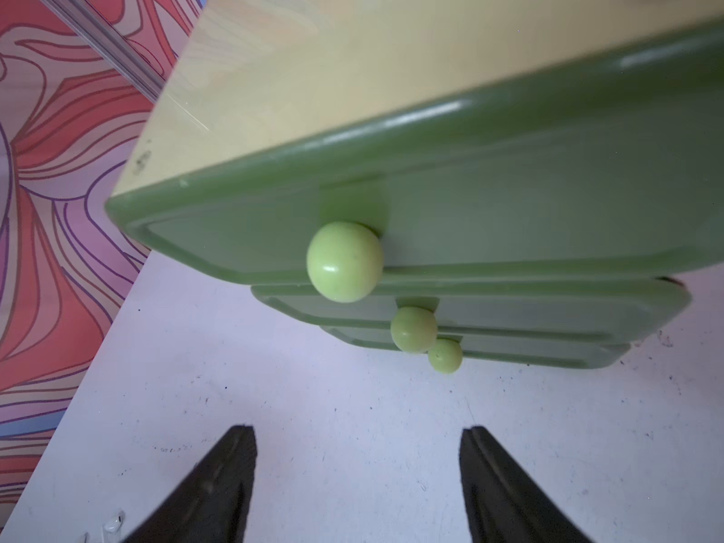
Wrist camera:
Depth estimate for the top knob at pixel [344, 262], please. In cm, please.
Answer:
8.8
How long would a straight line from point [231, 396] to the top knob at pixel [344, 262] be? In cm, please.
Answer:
32.7
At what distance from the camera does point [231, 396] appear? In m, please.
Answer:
0.348
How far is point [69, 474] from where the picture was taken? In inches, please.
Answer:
16.6
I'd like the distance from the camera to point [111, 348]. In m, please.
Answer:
0.501
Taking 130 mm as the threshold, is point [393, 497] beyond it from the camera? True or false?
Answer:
true
